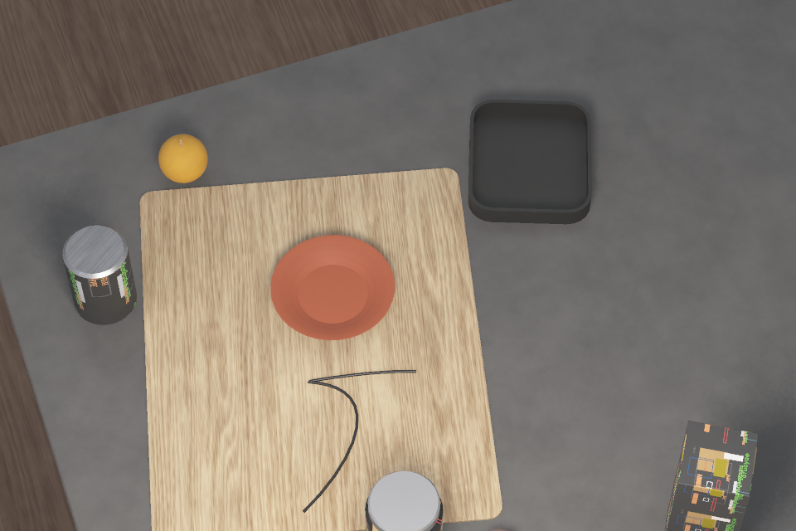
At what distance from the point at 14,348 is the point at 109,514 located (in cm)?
119.3

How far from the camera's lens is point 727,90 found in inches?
107.16

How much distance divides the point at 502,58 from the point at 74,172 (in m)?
0.560

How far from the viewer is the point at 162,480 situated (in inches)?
95.52

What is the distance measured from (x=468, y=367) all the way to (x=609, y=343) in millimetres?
168

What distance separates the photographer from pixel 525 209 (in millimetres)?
2596

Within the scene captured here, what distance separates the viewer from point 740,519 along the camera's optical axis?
2.227 meters

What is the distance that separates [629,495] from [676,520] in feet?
0.531

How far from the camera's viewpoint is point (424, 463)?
2437 mm

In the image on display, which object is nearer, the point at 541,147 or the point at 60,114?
the point at 541,147

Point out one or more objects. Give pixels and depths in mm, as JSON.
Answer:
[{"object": "box", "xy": [712, 479], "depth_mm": 2192}]

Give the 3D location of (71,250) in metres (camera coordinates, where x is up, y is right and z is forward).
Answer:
(0.017, -0.372, 2.465)

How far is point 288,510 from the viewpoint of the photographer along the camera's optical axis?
7.892ft

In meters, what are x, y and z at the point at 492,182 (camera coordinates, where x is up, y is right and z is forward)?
(0.101, 0.115, 2.643)

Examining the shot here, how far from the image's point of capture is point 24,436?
3462 mm

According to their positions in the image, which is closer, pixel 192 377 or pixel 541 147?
pixel 192 377

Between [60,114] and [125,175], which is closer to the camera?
[125,175]

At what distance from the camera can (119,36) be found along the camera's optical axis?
3.902 metres
